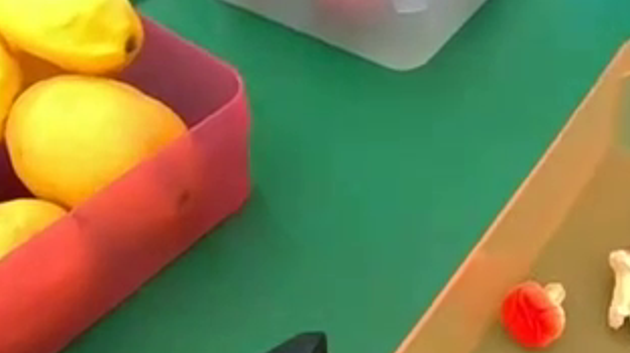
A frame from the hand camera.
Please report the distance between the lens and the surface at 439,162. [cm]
Approximately 35.4 cm.
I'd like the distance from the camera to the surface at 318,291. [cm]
Approximately 30.8 cm.
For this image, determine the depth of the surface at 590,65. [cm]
Approximately 39.4 cm.
